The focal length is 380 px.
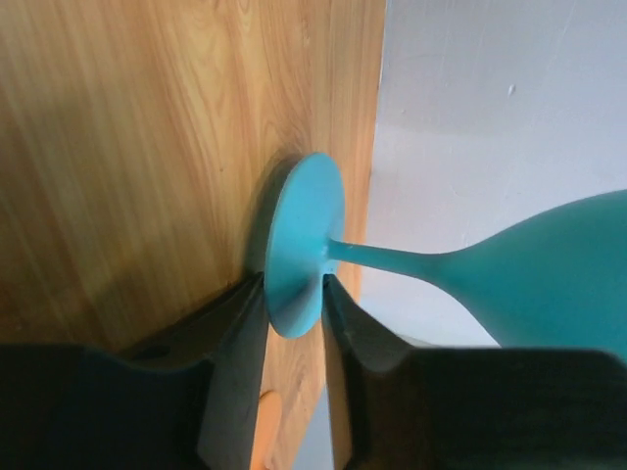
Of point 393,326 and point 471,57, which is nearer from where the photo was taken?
point 471,57

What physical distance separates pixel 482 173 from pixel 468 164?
1.3 cm

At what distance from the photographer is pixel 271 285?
0.429 ft

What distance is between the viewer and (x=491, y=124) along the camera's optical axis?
256 millimetres

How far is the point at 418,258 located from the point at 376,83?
0.535 feet

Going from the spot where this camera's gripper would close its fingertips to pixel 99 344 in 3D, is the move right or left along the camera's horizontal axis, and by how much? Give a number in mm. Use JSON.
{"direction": "left", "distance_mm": 38}

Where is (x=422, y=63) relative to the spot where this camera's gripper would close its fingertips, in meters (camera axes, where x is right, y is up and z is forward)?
(0.080, 0.131, 0.099)

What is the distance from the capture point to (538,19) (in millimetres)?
213

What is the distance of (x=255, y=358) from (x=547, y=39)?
0.779 ft

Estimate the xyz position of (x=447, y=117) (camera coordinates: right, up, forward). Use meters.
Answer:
(0.095, 0.080, 0.264)

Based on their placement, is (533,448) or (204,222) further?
(204,222)

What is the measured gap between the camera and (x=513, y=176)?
0.27 metres

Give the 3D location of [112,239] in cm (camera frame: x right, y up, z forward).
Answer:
(-4.0, -0.1, 7.7)

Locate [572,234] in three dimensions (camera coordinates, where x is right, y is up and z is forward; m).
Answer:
(0.074, -0.001, 0.106)

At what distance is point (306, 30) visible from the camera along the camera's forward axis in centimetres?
13.9

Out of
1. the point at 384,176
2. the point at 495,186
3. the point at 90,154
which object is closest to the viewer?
the point at 90,154

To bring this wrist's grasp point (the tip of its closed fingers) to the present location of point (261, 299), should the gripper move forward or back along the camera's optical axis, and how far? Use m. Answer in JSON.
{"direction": "back", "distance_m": 0.025}

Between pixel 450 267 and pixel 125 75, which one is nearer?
pixel 125 75

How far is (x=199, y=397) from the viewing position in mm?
57

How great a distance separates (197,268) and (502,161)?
0.787ft

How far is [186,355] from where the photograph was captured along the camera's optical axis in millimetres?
71

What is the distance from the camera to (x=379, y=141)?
11.51 inches

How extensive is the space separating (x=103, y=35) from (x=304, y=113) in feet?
0.32

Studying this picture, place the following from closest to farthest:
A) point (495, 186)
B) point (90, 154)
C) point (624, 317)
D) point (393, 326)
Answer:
1. point (90, 154)
2. point (624, 317)
3. point (495, 186)
4. point (393, 326)

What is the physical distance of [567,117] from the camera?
23.7cm

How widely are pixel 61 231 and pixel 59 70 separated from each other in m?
0.03

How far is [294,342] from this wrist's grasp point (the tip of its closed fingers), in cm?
7.8
